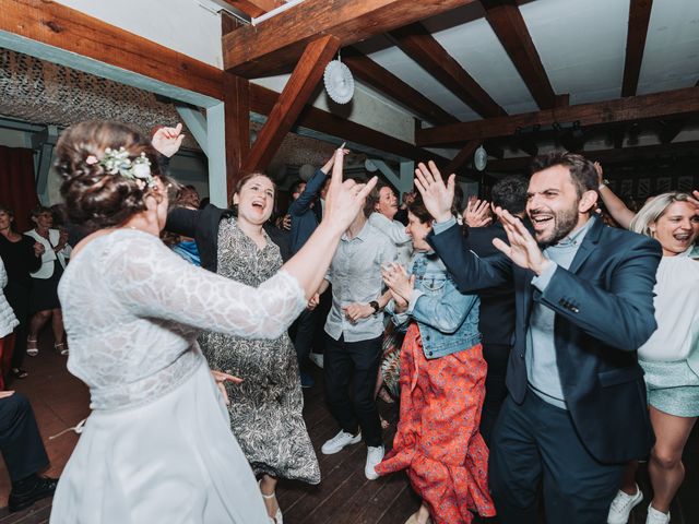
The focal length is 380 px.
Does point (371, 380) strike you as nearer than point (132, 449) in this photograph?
No

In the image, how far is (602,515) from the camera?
55.1 inches

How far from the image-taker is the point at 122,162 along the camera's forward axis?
885 mm

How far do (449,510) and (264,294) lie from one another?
1.59m

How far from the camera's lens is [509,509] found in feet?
5.34

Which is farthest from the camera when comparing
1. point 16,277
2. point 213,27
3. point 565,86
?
point 565,86

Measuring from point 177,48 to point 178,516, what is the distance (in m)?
3.03

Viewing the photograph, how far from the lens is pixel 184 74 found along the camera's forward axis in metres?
2.86

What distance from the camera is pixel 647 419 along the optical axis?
139cm

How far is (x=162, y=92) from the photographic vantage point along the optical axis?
288 cm

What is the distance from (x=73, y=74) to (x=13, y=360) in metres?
2.90

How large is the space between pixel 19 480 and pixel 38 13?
2.56 m

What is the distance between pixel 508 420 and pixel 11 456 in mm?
2575

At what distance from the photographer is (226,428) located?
3.70 feet

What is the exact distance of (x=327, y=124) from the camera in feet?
14.4

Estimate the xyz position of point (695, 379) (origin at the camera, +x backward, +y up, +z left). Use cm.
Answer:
(-169, -52, -152)

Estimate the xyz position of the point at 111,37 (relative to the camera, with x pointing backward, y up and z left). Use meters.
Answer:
(-2.40, 1.40, 1.49)

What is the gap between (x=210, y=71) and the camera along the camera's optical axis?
308 cm

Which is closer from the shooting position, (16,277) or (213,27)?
(213,27)

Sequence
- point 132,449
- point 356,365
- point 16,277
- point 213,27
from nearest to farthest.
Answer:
1. point 132,449
2. point 356,365
3. point 213,27
4. point 16,277

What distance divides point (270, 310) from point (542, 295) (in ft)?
2.66

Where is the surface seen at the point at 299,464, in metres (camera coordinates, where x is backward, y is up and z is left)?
(-1.87, -0.99, 0.24)
